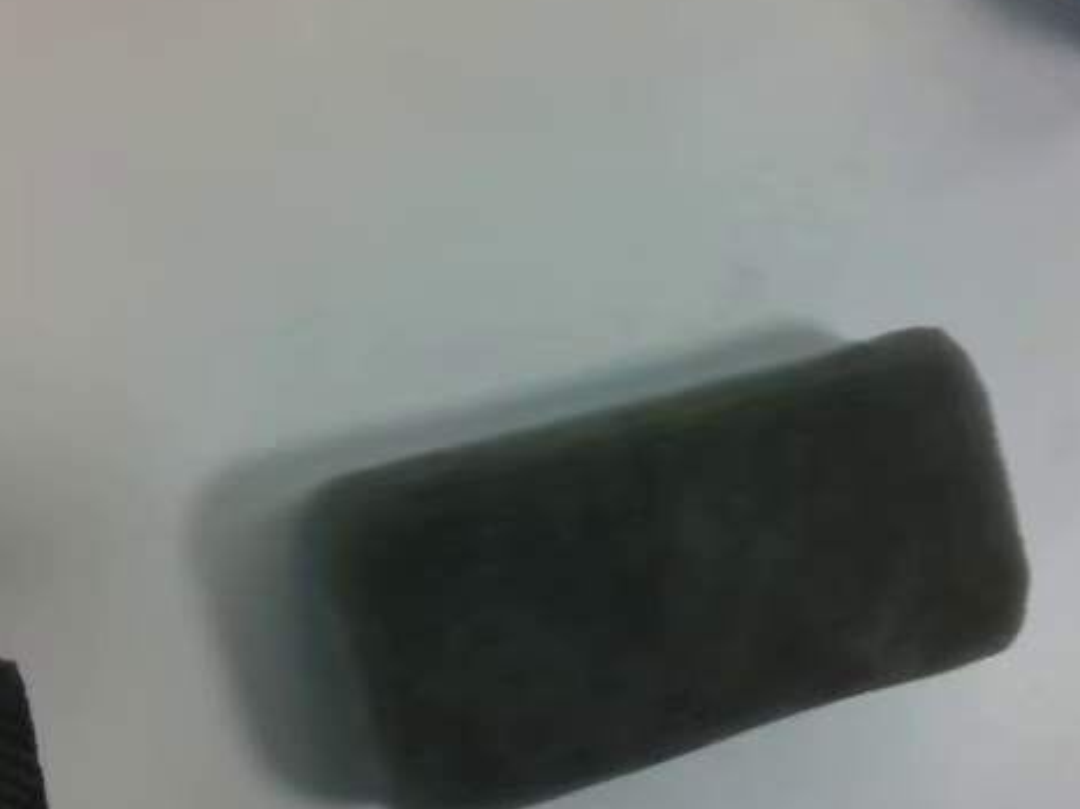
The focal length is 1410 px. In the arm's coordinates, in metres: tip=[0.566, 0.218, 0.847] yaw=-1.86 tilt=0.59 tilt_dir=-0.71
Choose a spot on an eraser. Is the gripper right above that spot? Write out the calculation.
Eraser: pixel (666, 573)
Going straight down, the gripper lands at: (453, 682)
Offset right in the image ≈ 0.033 m
Offset up in the image ≈ 0.015 m
Image right, in the arm's axes = (cos(yaw), sin(yaw)) = (cos(-1.86), sin(-1.86)) = (-0.285, -0.958)
Image up, in the arm's axes = (-sin(yaw), cos(yaw)) = (0.958, -0.285)
Move = offset right × image right + offset up × image up = 0.033 × (-0.285, -0.958) + 0.015 × (0.958, -0.285) = (0.005, -0.036) m
Goal = tip + move = (0.566, 0.218) + (0.005, -0.036) = (0.571, 0.182) m
Distance to move = √(0.005² + (-0.036)²) = 0.036 m
Lined up (within 0.02 m)? 0.036 ≥ 0.02, so no
